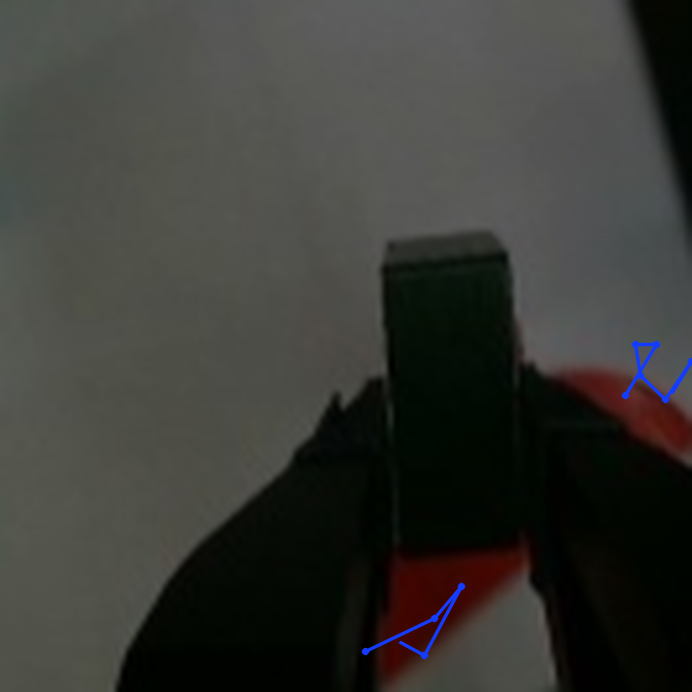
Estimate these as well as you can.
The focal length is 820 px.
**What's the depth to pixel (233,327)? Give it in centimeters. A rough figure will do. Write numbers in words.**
twenty-seven centimetres

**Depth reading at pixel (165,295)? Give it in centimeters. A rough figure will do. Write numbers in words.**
twenty-seven centimetres

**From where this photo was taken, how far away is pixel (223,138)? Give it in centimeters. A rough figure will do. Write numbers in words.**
twenty-six centimetres

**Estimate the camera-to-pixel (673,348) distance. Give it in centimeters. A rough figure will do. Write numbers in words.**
twenty-four centimetres

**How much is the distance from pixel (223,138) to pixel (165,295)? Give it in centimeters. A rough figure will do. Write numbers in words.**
four centimetres

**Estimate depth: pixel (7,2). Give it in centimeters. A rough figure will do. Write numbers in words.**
twenty-seven centimetres

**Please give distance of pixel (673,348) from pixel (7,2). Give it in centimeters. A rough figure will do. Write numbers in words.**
twenty-three centimetres

